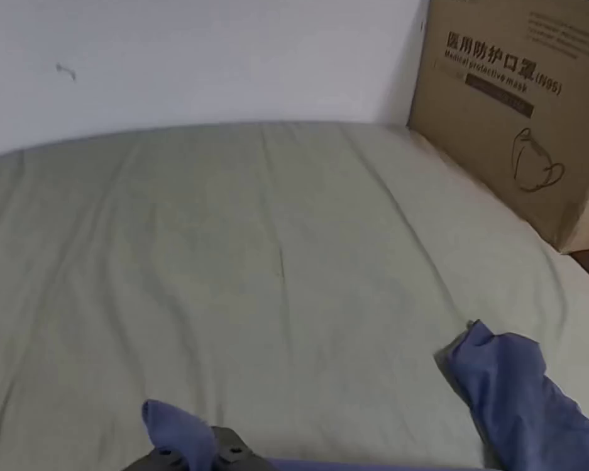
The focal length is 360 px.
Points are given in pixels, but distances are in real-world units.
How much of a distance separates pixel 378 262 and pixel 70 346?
1.270 feet

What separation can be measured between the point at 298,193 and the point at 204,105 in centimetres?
39.8

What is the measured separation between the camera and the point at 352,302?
1.342 feet

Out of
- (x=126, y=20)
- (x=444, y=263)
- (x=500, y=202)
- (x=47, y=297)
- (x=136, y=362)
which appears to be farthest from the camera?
(x=500, y=202)

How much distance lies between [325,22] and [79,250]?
77.3 cm

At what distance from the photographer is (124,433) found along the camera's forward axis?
0.775ft

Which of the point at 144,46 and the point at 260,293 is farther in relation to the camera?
the point at 144,46

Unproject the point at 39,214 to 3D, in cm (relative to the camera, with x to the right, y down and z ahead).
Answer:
(-39.0, -4.5, 45.9)

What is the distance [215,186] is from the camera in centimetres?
57.6

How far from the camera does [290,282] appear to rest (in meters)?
0.417

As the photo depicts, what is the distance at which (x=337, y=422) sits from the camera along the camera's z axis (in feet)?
0.936

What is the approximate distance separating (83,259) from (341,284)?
32.3 cm

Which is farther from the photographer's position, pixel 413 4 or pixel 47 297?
pixel 413 4

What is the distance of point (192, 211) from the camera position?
20.04 inches

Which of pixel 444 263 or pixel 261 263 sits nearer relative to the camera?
pixel 261 263

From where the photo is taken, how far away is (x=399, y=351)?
1.183ft

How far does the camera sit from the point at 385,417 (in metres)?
0.297

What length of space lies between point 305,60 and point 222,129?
11.26 inches

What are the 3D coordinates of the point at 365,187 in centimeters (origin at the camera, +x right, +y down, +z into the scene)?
(13.1, -8.8, 65.0)

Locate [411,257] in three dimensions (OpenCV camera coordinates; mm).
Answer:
(167, 27, 500)

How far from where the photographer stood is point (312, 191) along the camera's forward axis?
0.607 metres

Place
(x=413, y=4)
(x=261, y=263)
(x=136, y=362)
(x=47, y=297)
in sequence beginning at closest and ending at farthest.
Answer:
(x=136, y=362) → (x=47, y=297) → (x=261, y=263) → (x=413, y=4)

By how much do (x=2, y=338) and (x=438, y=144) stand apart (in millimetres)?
1058
